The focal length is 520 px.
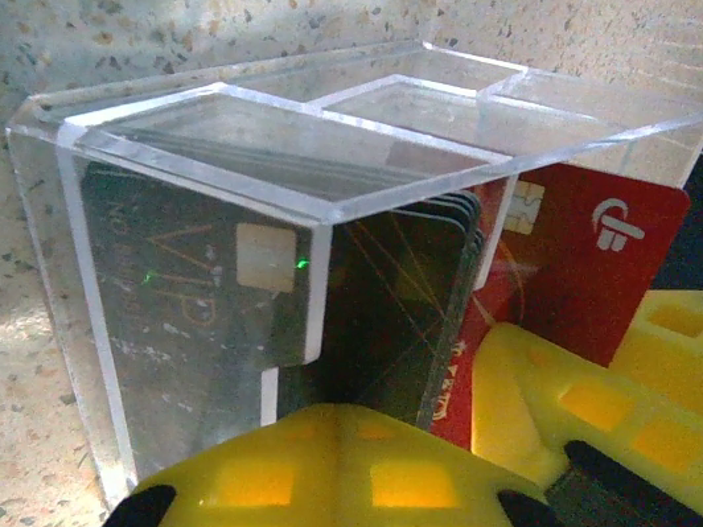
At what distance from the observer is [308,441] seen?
0.247ft

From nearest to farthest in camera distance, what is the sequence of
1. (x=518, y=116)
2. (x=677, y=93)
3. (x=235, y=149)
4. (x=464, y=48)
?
1. (x=235, y=149)
2. (x=518, y=116)
3. (x=464, y=48)
4. (x=677, y=93)

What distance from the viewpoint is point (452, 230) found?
0.070 metres

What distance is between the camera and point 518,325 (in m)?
0.115

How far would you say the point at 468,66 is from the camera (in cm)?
12.6

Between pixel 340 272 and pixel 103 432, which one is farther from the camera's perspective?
pixel 103 432

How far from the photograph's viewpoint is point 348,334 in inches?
3.16

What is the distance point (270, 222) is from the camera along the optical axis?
6.4 cm

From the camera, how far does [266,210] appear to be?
0.060 metres

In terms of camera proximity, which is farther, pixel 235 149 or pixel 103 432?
pixel 103 432

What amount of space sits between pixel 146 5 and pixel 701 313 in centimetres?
12.3

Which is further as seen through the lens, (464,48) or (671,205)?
(464,48)

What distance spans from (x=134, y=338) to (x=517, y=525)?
0.064 m

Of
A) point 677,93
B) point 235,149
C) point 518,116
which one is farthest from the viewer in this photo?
point 677,93

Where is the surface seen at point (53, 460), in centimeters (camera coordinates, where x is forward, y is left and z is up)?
(10.4, 6.1, -4.0)

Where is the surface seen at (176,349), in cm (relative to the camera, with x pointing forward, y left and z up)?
(8.3, 2.9, -1.4)

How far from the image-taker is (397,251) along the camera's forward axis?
73 millimetres

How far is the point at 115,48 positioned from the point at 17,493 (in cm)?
8.8

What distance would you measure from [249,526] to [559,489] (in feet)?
0.166

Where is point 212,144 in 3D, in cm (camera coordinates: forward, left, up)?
(7.1, 2.0, 1.7)

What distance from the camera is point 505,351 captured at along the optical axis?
108mm

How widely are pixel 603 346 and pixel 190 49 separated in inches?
3.84

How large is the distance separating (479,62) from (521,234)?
5.5 centimetres
